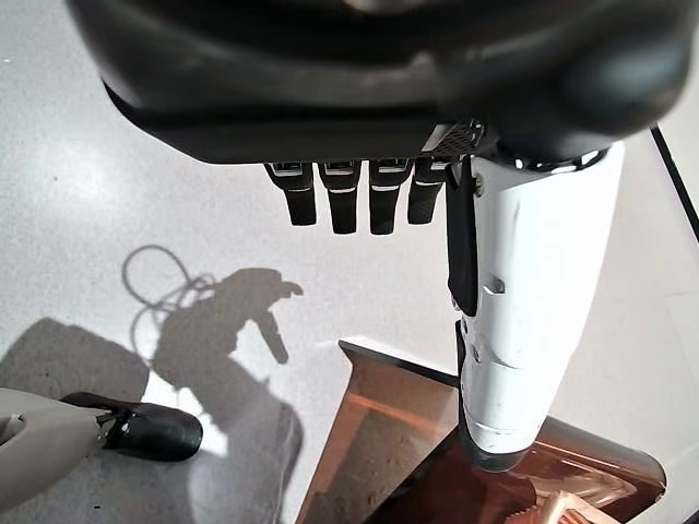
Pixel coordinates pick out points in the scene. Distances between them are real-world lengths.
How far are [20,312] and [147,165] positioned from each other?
26.4cm

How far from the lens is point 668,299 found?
1101 millimetres

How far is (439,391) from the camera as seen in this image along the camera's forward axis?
2.202 ft

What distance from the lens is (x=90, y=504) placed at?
0.424 m

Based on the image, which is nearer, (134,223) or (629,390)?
(134,223)

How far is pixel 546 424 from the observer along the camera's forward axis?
0.322 metres

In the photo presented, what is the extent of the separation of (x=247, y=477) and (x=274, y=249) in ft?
1.134

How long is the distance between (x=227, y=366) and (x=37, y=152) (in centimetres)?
41.3

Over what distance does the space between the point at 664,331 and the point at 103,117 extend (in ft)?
4.810

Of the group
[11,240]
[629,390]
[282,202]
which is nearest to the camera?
[11,240]

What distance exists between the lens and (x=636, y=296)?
1034mm

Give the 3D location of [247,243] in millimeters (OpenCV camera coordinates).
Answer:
(-190, -24, 596)

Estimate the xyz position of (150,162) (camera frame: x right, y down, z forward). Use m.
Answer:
(-0.336, -0.154, 0.566)

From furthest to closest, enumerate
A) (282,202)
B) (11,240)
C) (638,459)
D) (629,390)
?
(629,390) > (282,202) > (11,240) > (638,459)

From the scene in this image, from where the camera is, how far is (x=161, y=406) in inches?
18.84

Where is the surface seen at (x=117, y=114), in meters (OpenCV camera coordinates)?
(-0.390, -0.233, 0.567)

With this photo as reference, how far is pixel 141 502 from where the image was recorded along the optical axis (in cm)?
44.5

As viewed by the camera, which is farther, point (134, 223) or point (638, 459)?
point (134, 223)

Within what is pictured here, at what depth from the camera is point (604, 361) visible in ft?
2.945

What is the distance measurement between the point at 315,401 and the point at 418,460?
0.710 feet

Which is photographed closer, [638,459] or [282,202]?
[638,459]

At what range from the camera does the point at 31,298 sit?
456 mm

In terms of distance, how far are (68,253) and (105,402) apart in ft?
0.685
